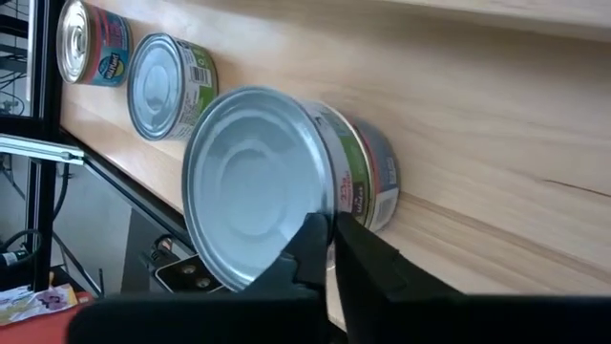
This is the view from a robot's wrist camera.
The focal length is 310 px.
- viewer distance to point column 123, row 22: 13 in.
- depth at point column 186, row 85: 9 in.
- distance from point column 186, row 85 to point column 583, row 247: 10 in.
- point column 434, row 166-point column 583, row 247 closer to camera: Point column 583, row 247.
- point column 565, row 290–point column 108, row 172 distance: 17 in.
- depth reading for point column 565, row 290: 5 in.
